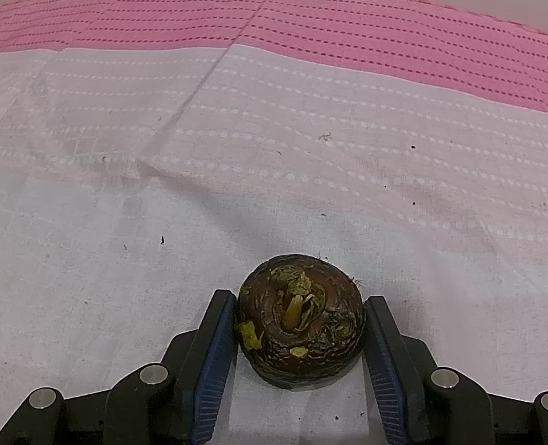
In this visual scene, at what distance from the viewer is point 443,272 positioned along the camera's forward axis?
0.138 meters

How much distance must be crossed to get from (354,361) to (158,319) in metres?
0.068

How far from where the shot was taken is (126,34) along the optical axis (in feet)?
0.853

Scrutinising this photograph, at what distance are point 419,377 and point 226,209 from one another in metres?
0.102

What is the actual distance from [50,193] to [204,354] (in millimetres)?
126

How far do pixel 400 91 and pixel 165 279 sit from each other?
17.3cm

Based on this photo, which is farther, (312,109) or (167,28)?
(167,28)

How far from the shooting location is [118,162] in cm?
17.2

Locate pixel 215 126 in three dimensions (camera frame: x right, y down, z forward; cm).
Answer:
(-3.0, -4.8, 18.6)

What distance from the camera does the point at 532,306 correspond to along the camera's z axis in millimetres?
127

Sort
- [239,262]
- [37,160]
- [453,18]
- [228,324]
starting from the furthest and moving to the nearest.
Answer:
[453,18]
[37,160]
[239,262]
[228,324]

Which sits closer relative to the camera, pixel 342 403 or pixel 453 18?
pixel 342 403

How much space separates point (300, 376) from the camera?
0.340 feet

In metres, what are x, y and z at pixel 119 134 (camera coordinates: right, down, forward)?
(-0.081, -0.045, 0.184)

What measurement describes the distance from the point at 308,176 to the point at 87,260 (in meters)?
0.101

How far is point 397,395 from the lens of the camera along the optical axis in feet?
0.241

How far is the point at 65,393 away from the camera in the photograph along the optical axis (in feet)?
0.350

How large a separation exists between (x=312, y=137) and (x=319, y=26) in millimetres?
134

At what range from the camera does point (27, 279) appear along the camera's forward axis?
0.438 ft

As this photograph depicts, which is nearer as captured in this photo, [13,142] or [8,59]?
[13,142]

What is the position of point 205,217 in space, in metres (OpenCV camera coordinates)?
(-0.028, -0.002, 0.152)

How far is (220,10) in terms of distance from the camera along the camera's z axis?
28.0 cm

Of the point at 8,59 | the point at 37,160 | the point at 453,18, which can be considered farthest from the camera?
the point at 453,18
